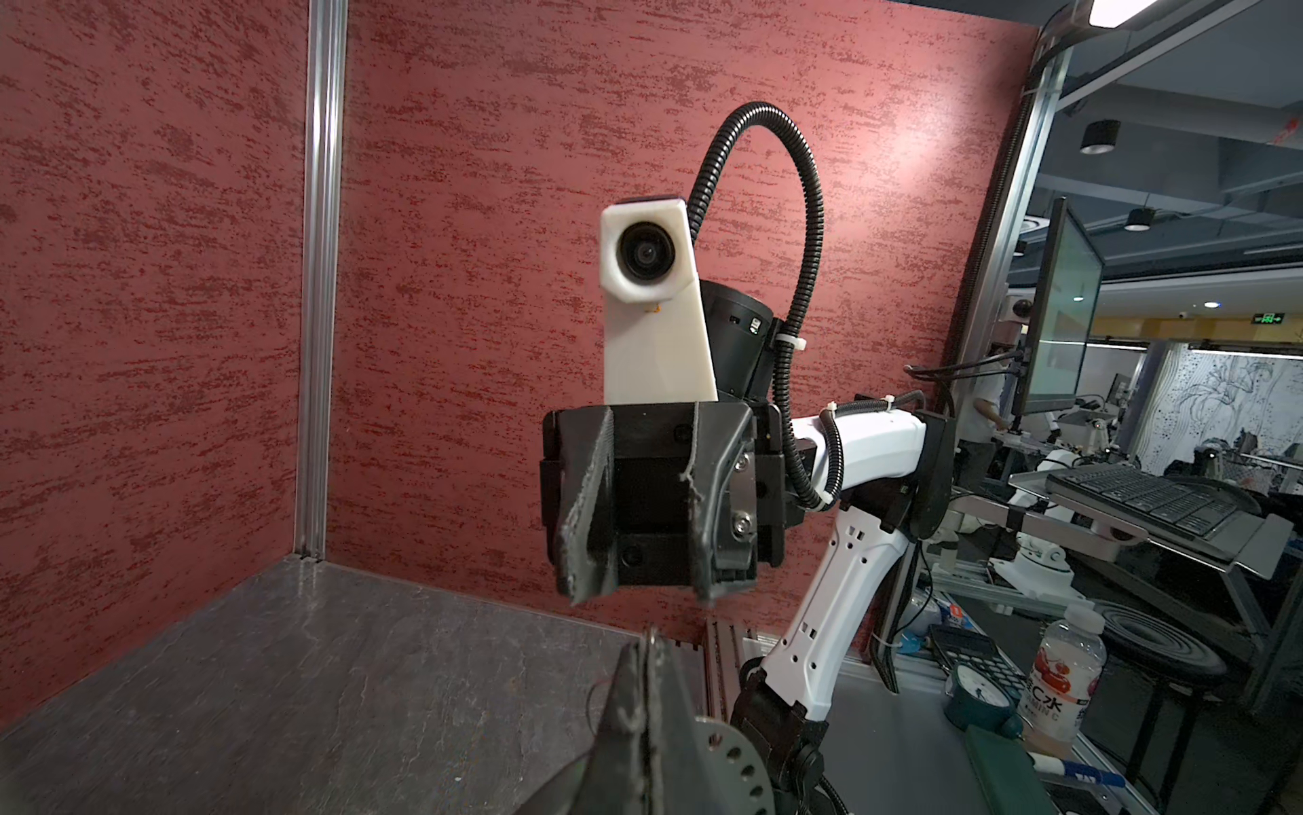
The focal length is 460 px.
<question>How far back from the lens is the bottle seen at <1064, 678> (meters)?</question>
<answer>0.639</answer>
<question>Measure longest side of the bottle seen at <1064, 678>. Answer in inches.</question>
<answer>8.0</answer>
